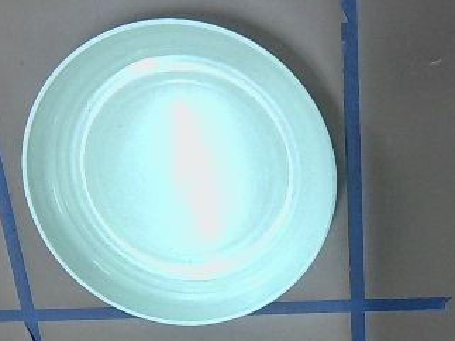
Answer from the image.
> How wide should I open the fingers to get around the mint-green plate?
About 0.20 m.
